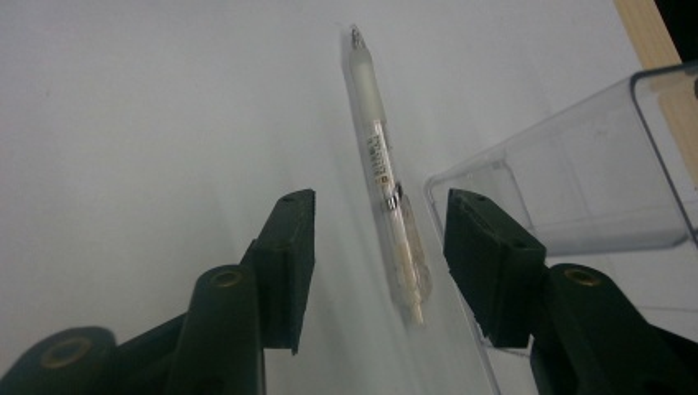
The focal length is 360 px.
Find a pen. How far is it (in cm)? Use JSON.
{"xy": [405, 244], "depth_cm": 15.9}
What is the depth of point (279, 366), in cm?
14.2
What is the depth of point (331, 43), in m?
0.183
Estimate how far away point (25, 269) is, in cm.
12.3
